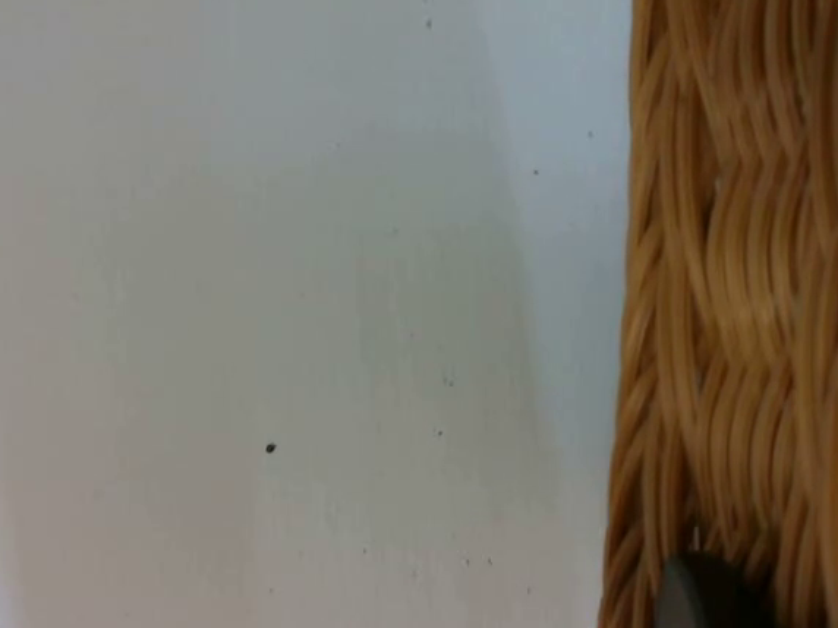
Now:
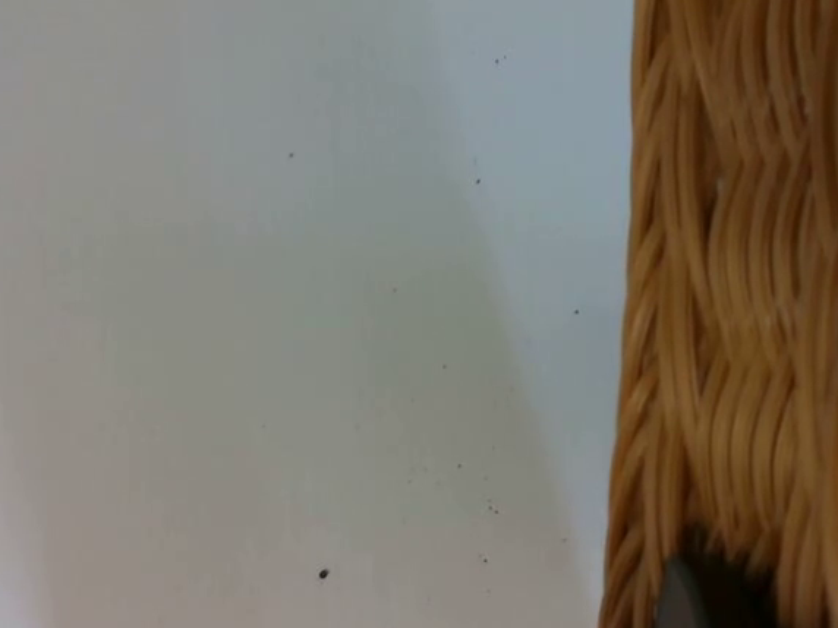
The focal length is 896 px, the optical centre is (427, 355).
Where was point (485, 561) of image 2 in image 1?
[443, 434]
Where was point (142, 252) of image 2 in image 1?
[61, 102]
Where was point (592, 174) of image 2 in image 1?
[557, 24]
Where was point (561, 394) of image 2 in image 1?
[522, 262]
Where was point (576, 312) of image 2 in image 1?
[538, 175]
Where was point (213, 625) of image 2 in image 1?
[157, 500]
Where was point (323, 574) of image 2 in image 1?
[273, 448]
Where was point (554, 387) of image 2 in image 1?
[515, 255]
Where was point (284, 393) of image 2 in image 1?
[226, 259]
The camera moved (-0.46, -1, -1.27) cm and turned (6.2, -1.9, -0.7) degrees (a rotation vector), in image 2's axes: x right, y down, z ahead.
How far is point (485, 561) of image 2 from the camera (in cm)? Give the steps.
In image 1: (443, 434)
Lens distortion: small
Without the rotation = (443, 434) rotated by (-6.2, 1.9, 0.7) degrees = (472, 534)
Disparity in y = 534 − 561 = -27 px
Pixels from centre = 534 − 355 = 179 px
Depth = (focal length × move down − pixels from centre × move ahead) / disparity = (896 × (-1) − 179 × (-1.27)) / (-27) = (-896 − (-227.33)) / (-27) = -668.67 / (-27) = 24.8 cm
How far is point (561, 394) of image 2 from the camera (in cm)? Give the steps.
In image 1: (522, 262)
Lens distortion: small
Without the rotation = (522, 262) rotated by (-6.2, 1.9, 0.7) degrees = (552, 360)
Disparity in y = 360 − 394 = -34 px
Pixels from centre = 360 − 355 = 5 px
Depth = (focal length × move down − pixels from centre × move ahead) / disparity = (896 × (-1) − 5 × (-1.27)) / (-34) = (-896 − (-6.35)) / (-34) = -889.65 / (-34) = 26.2 cm
